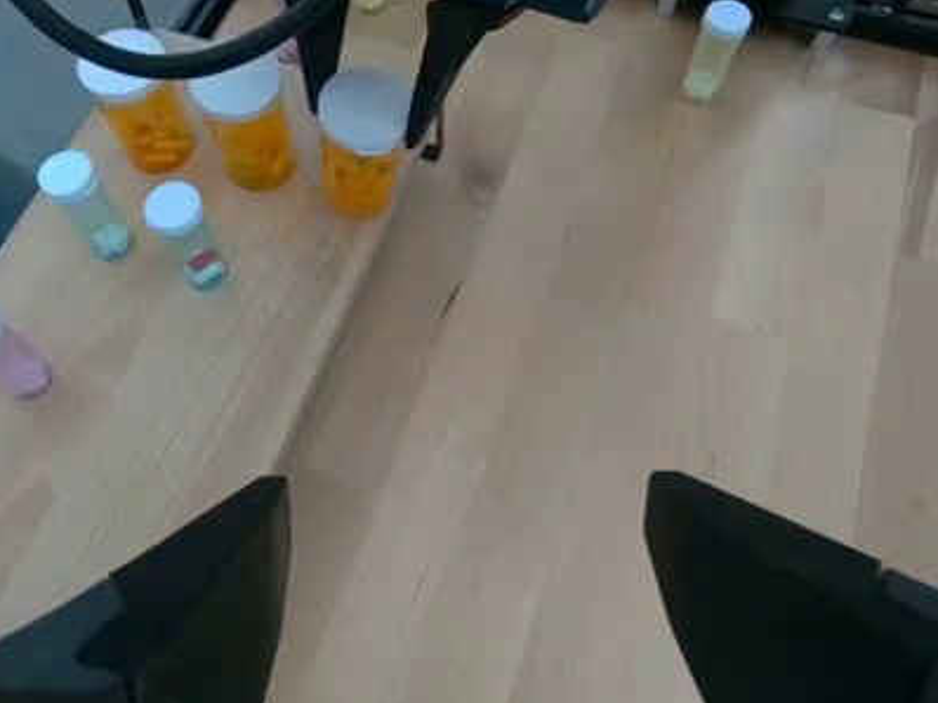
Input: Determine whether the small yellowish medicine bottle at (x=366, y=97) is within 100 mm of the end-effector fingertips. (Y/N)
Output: N.
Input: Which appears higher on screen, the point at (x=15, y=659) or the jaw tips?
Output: The jaw tips.
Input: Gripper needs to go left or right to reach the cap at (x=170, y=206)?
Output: left
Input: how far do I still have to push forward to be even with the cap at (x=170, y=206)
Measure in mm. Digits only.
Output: 265
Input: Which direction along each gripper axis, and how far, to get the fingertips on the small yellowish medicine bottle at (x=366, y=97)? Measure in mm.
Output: left 33, up 53, forward 289
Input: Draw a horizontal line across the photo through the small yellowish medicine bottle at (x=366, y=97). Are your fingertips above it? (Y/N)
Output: N.
